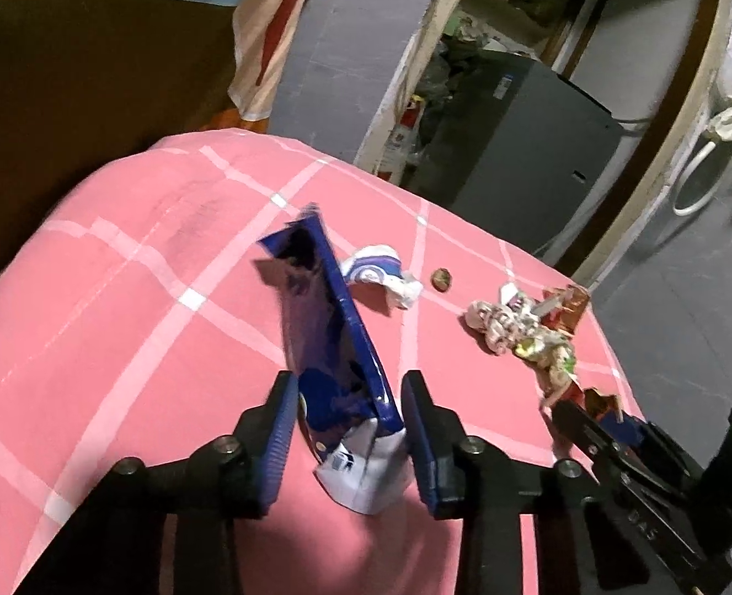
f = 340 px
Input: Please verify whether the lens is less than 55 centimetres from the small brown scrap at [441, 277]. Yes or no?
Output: Yes
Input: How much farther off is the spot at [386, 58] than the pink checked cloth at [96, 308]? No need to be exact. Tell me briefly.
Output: 42 centimetres behind.
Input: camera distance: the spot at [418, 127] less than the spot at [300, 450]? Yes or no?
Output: No
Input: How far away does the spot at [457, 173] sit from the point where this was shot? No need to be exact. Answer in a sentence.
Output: I'd say 110 centimetres.
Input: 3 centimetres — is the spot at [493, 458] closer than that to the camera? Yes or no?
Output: No
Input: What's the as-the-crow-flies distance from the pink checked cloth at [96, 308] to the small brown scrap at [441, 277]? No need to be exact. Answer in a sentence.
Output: They're about 22 centimetres apart.
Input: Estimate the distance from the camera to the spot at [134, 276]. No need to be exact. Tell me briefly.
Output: Approximately 12 centimetres.
